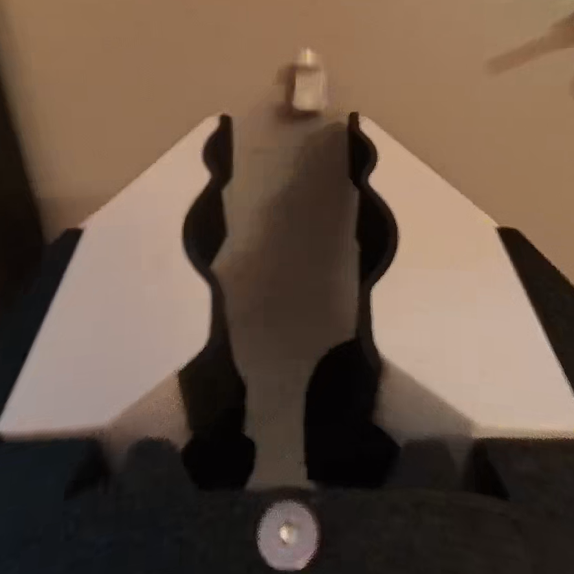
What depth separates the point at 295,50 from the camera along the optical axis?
146mm

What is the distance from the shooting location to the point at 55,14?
0.495 ft

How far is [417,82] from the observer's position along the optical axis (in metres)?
0.146

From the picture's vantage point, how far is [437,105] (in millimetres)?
147

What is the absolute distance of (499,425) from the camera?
0.067 metres

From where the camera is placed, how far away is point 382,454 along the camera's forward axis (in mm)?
191

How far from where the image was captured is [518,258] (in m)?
0.087

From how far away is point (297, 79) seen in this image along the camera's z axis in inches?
5.81
